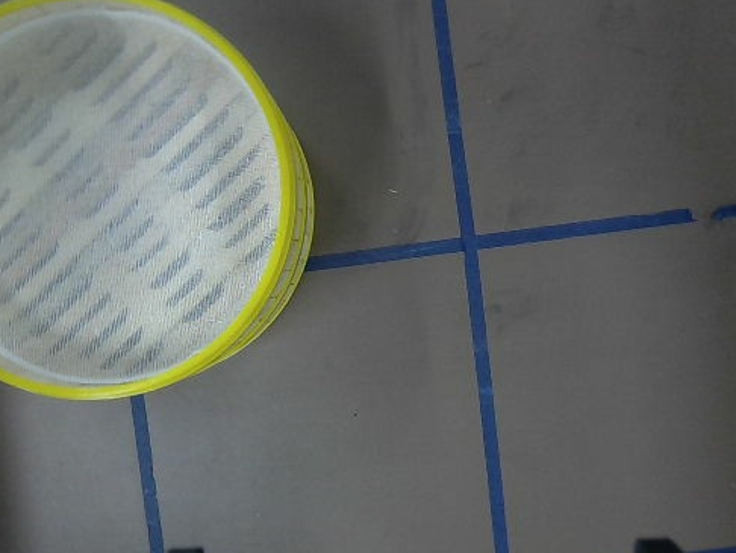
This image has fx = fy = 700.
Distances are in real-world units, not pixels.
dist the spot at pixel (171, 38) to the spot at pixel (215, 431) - 26.1 cm
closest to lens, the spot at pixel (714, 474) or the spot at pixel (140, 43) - the spot at pixel (140, 43)
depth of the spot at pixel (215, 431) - 49.2 cm
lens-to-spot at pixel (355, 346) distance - 48.8 cm
